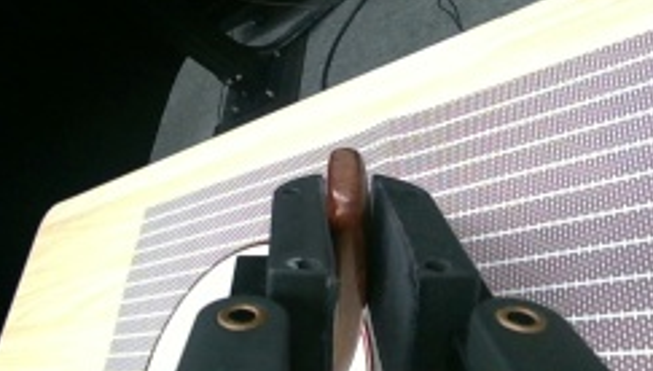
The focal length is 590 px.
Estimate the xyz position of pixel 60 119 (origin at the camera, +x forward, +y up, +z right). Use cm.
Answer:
(123.9, 14.4, -58.3)

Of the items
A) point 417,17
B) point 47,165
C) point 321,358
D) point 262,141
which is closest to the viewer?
point 321,358

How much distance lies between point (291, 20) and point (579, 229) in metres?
1.49

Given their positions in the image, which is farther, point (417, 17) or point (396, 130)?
point (417, 17)

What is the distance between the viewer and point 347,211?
97mm

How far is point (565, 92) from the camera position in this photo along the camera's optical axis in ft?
0.83

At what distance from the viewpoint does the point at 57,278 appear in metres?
0.49

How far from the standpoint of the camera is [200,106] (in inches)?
60.14

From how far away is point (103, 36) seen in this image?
1.36 metres

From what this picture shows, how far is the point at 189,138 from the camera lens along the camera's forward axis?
4.857 ft

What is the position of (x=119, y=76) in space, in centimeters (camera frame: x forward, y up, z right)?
(139.0, 26.6, -50.5)

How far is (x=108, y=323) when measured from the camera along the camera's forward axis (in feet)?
1.35

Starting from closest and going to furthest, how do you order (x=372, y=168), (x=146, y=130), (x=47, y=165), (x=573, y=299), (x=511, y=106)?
(x=573, y=299), (x=511, y=106), (x=372, y=168), (x=47, y=165), (x=146, y=130)

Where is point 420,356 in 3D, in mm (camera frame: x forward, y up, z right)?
(76, -22, 12)

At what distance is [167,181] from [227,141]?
0.07 meters

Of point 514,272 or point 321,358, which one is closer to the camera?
point 321,358

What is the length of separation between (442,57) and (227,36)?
1.29m

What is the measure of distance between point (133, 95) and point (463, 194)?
129.0cm

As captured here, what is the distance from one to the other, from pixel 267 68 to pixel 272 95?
0.10 meters

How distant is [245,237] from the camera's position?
1.144 ft

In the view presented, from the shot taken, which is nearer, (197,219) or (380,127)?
(380,127)

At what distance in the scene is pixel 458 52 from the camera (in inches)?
11.99

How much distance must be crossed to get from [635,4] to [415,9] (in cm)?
114.7
